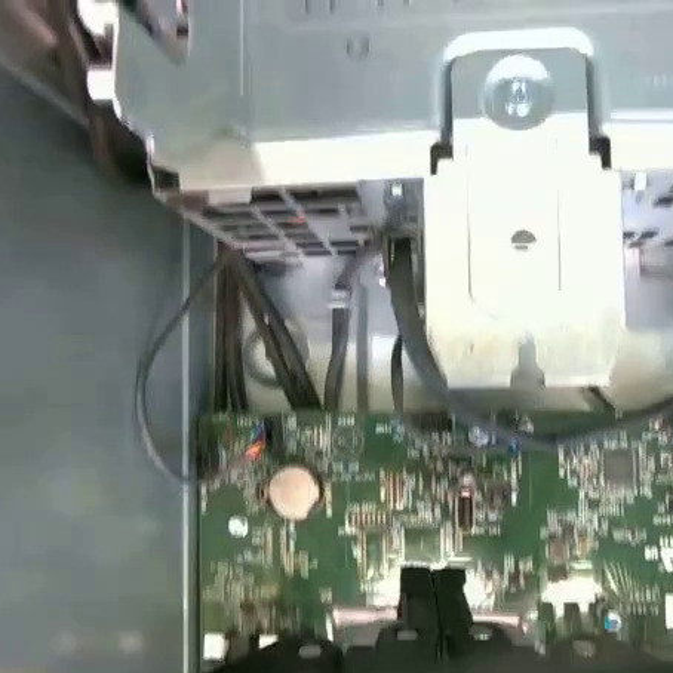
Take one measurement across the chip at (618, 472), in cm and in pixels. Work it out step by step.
True size ≈ 1.4 cm
Edges: (618, 449), (618, 488)
Apparent size = 488 - 449 = 39 px
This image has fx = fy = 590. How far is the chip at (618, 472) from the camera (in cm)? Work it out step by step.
Depth = focal length * true size / apparent size = 590 * 1.4 / 39 = 21.2 cm
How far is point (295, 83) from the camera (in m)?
0.15
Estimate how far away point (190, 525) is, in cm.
22.8
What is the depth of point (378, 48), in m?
0.15
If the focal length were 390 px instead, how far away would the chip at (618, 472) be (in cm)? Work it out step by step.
Depth = focal length * true size / apparent size = 390 * 1.4 / 39 = 14.0 cm
